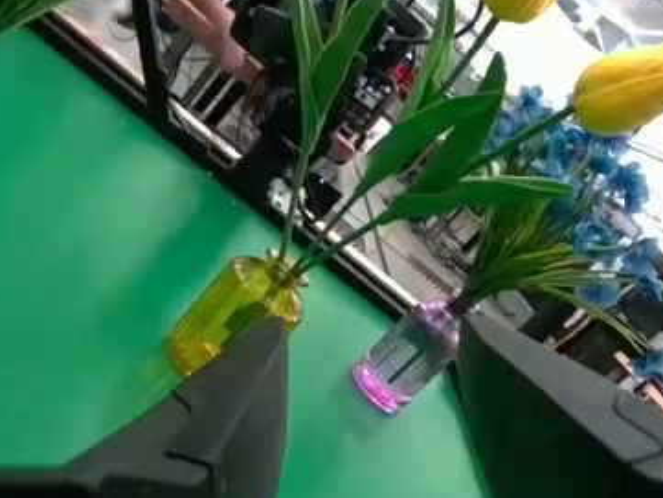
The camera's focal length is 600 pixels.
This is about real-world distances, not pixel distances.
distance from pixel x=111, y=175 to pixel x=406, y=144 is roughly 35.8 cm
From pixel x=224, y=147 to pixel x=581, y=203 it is 44.7 cm.
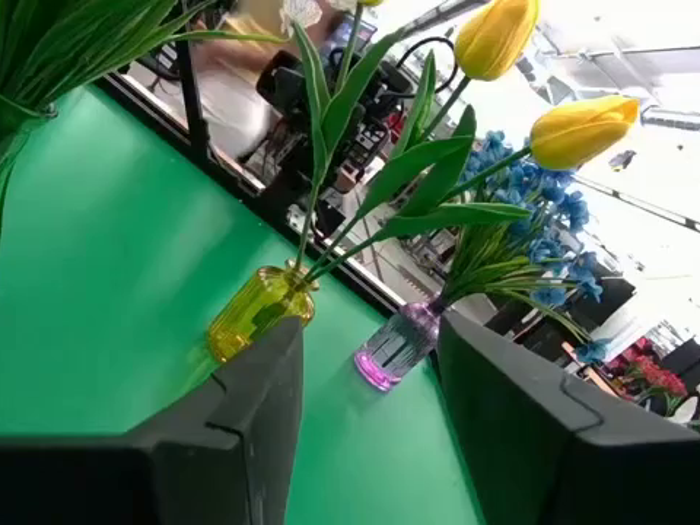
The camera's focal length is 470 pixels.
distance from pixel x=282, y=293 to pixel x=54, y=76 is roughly 22.9 cm
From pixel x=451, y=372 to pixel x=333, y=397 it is 41.7 cm.
